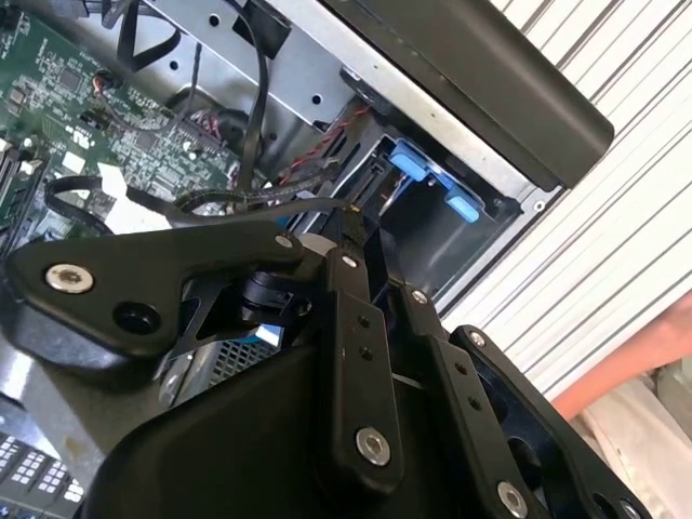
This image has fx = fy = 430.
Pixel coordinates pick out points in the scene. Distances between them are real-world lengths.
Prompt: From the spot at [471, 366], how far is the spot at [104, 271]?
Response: 7.7 centimeters

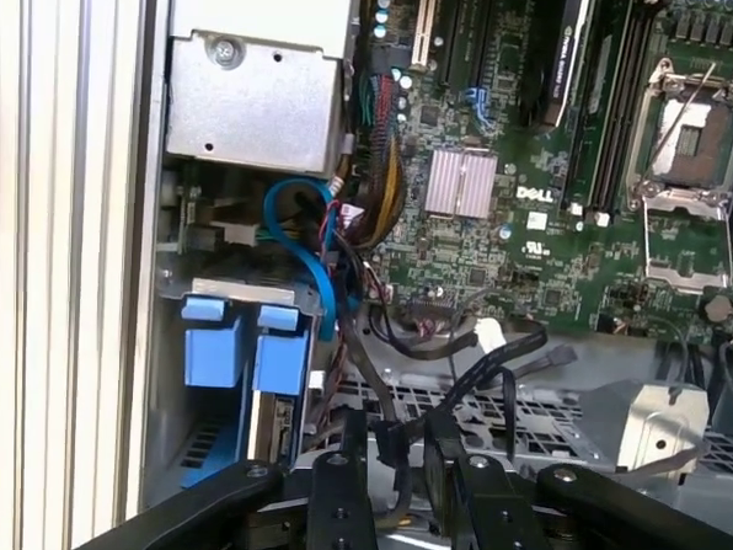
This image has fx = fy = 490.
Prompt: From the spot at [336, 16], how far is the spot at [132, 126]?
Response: 22.6 centimeters

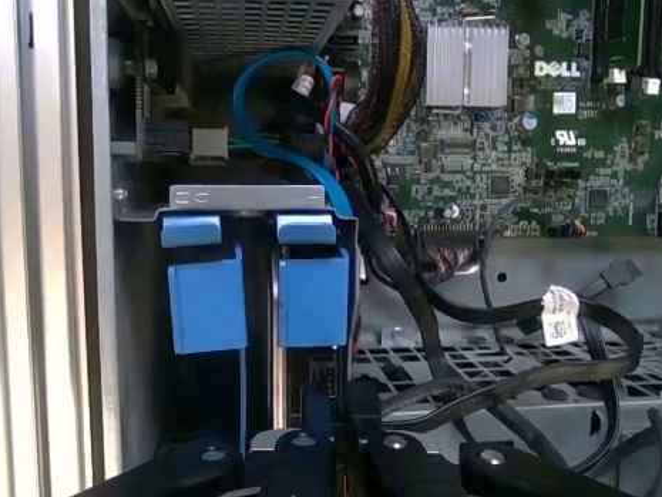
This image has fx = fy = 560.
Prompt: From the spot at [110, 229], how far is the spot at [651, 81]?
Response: 28.3 centimeters

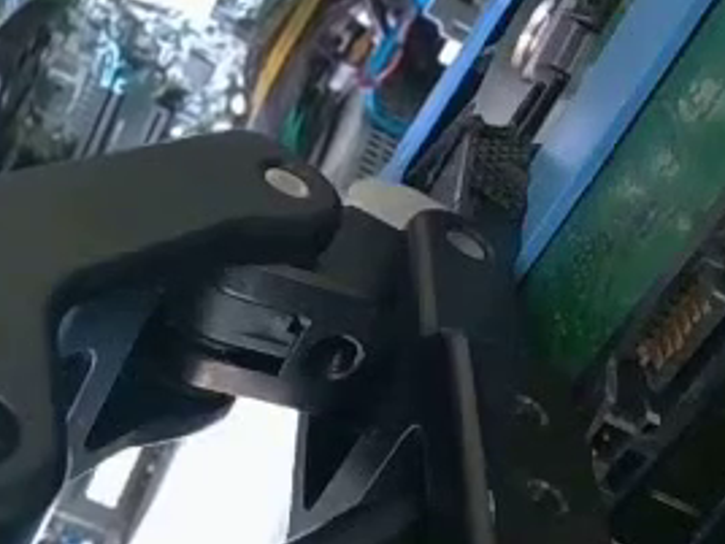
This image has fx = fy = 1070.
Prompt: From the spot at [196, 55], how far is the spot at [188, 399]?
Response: 35.6 centimeters

